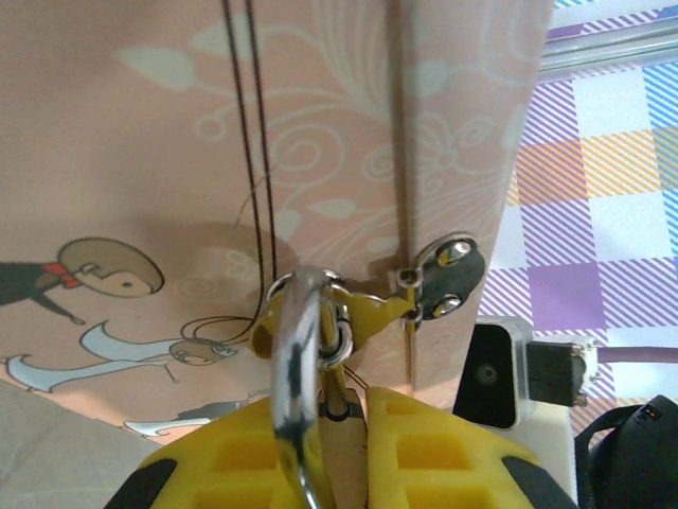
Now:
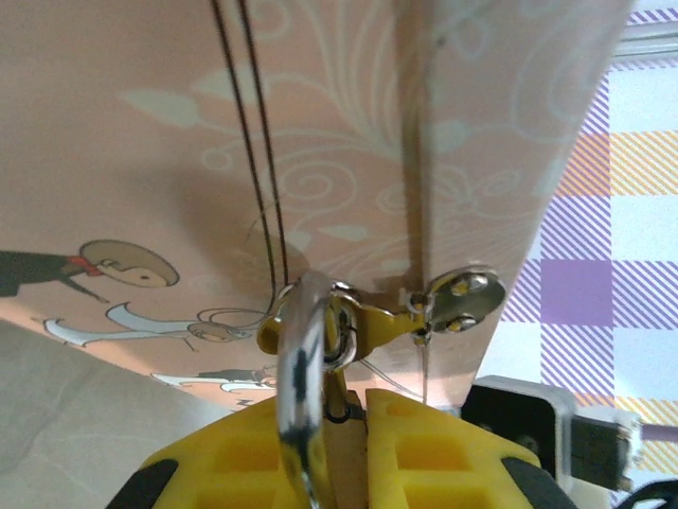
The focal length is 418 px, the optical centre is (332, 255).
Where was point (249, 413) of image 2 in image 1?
on the gripper
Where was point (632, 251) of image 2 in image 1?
[617, 251]
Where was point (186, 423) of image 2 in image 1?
hidden
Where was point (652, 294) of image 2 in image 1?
[641, 291]
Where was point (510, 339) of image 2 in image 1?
hidden
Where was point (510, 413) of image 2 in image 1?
hidden
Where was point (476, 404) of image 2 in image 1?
hidden
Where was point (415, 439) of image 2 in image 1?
on the gripper
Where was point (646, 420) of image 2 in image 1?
hidden
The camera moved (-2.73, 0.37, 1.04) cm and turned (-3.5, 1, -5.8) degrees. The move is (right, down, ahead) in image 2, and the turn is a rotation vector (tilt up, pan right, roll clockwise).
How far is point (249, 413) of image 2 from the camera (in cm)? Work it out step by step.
In image 1: it moves with the camera, so can't triangulate
Depth by eye ~ 7.8 cm
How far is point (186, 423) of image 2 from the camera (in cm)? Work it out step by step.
In image 1: hidden, so can't triangulate
Depth by eye ~ 18.1 cm
